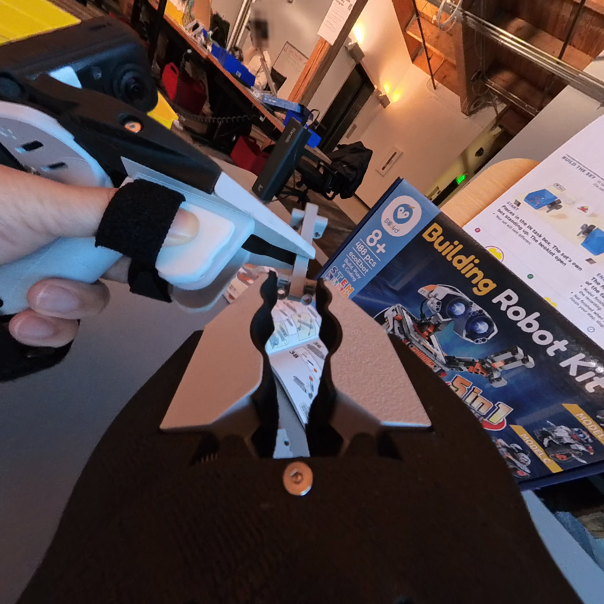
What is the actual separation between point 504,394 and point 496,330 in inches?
2.47

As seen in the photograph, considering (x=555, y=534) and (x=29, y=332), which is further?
(x=555, y=534)

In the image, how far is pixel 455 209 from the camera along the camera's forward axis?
0.361m

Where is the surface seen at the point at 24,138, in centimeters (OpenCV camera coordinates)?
(-11.7, -6.9, 10.7)

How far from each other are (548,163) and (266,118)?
2.223 metres

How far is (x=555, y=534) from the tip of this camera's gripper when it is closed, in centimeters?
60.8

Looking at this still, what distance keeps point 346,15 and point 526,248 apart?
3.585m

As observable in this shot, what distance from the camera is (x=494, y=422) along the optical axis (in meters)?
0.254

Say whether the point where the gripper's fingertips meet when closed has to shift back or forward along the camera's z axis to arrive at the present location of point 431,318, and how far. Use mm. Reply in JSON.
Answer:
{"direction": "forward", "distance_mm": 130}

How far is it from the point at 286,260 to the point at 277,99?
246.9 cm

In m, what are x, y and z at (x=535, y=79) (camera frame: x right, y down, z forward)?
(3.967, -3.774, 4.304)

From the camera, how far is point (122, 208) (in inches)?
3.74

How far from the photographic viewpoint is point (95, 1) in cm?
376.2

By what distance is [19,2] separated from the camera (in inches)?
12.55

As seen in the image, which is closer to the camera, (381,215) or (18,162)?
(18,162)

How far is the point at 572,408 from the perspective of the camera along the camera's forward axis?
0.219 m

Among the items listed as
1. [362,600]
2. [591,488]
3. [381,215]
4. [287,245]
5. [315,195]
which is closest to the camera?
[362,600]

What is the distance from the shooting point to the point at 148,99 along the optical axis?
171 mm

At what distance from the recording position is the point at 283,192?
299.5 centimetres

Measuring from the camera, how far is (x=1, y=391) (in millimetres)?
150

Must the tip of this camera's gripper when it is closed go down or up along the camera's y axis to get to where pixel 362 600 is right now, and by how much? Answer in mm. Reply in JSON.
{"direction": "down", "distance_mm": 57}

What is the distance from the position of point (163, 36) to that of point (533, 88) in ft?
19.482

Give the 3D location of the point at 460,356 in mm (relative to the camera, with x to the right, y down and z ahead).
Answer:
(168, 58, 269)

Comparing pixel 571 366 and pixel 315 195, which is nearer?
pixel 571 366

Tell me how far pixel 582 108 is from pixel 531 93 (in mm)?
2180

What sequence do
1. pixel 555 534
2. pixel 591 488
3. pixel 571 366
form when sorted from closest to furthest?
pixel 571 366, pixel 555 534, pixel 591 488

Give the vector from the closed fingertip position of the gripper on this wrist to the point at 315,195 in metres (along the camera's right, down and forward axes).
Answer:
(0.237, -1.826, 4.211)
